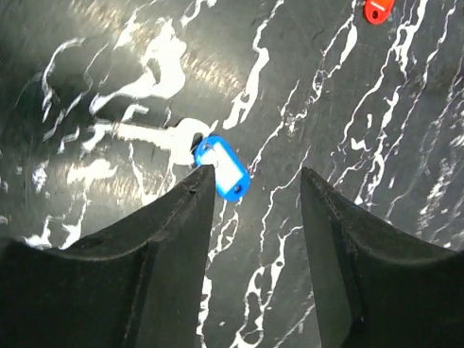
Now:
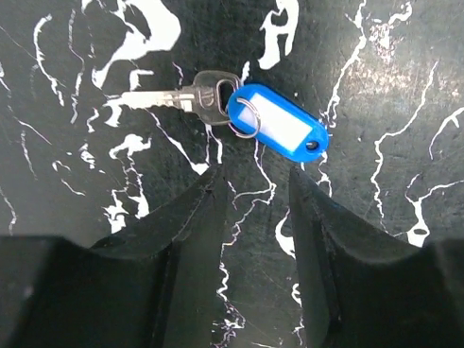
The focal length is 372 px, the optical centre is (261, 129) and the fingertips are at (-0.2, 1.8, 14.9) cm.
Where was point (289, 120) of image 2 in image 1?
[230, 167]
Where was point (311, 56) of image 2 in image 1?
[253, 126]
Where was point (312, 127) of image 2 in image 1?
[242, 175]
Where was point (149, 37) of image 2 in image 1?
[157, 84]
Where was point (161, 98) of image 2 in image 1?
[146, 134]
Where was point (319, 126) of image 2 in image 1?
[248, 174]
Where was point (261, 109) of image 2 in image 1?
[220, 155]
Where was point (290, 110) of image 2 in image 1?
[233, 159]
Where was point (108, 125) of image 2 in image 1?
[83, 147]
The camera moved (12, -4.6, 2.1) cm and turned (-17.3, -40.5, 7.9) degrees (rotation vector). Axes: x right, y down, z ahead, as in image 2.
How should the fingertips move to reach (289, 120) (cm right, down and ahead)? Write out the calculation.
Match in image 1: (230, 167)
Lens distortion: small
Corrected for the turn = (230, 167) rotated by (17.3, 40.5, -7.9) degrees = (531, 26)
Disparity in x = 531 − 289 = 242 px
Pixels from centre = 531 − 261 = 270 px
Depth = (focal length × move right − pixels from centre × move ahead) ÷ disparity = (372 × 12 − 270 × 2.1) ÷ 242 = (4464 − 567) ÷ 242 = 3897 ÷ 242 = 16.1 cm
Right of the camera = (x − centre x) × depth ÷ focal length = (289 − 261) × 16.1 ÷ 372 = 1.2 cm
Down from the camera = (y − centre y) × depth ÷ focal length = (120 − 129) × 16.1 ÷ 372 = -0.4 cm
Offset = (right, down, depth) − fingertips = (1.2, -0.4, 16.1) − (-0.2, 1.8, 14.9) = (1.4, -2.2, 1.2) cm
If I closed now, would that point be between the fingertips? no
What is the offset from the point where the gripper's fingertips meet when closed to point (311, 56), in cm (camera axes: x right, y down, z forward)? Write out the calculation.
Match in image 1: (253, 126)
Lens distortion: small
Corrected for the turn = (253, 126) rotated by (17.3, 40.5, -7.9) degrees = (566, -37)
Disparity in x = 566 − 311 = 255 px
Pixels from centre = 566 − 261 = 305 px
Depth = (focal length × move right − pixels from centre × move ahead) ÷ disparity = (372 × 12 − 305 × 2.1) ÷ 255 = (4464 − 640.5) ÷ 255 = 3823.5 ÷ 255 = 15.0 cm
Right of the camera = (x − centre x) × depth ÷ focal length = (311 − 261) × 15.0 ÷ 372 = 2.0 cm
Down from the camera = (y − centre y) × depth ÷ focal length = (56 − 129) × 15.0 ÷ 372 = -2.9 cm
Offset = (right, down, depth) − fingertips = (2.0, -2.9, 15.0) − (-0.2, 1.8, 14.9) = (2.2, -4.7, 0.1) cm
If I closed now, would that point be between the fingertips? no
